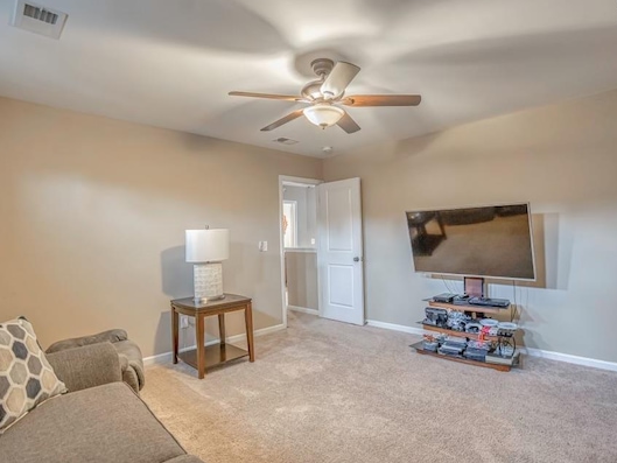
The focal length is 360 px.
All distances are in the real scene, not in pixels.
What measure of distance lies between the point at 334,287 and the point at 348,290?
260 mm

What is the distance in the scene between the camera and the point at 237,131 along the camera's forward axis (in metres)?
3.94

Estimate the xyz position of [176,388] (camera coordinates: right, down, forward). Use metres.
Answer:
(-1.10, 1.32, 2.98)

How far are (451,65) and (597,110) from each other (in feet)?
5.47

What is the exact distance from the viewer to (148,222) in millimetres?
3637

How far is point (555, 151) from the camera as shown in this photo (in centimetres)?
334

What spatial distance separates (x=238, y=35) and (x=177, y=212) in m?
2.23

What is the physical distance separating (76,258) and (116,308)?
583 millimetres

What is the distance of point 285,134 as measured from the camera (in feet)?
13.5

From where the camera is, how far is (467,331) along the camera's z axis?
344cm

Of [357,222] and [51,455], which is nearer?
[51,455]

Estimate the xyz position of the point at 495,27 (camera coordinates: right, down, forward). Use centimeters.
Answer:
(107, -116, 203)

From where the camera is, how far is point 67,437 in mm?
1401

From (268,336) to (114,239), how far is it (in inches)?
83.1

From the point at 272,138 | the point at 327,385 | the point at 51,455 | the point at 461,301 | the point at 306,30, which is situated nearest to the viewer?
the point at 51,455

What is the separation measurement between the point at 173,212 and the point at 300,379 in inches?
84.3

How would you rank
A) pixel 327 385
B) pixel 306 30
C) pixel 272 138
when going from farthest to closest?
pixel 272 138 → pixel 327 385 → pixel 306 30

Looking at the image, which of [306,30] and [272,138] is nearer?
[306,30]

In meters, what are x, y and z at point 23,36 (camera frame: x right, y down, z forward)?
(-1.62, -1.11, 2.08)

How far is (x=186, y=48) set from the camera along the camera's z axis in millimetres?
2214

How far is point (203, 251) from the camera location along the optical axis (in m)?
3.45

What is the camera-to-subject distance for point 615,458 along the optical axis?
188 cm
